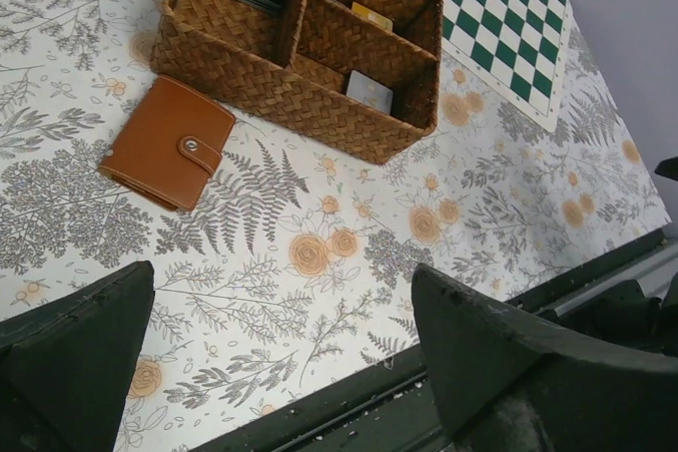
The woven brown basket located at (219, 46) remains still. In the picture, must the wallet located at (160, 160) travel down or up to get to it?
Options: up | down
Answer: up
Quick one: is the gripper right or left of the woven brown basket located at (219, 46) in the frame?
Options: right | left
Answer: right
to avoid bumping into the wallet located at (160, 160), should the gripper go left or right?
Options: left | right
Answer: right
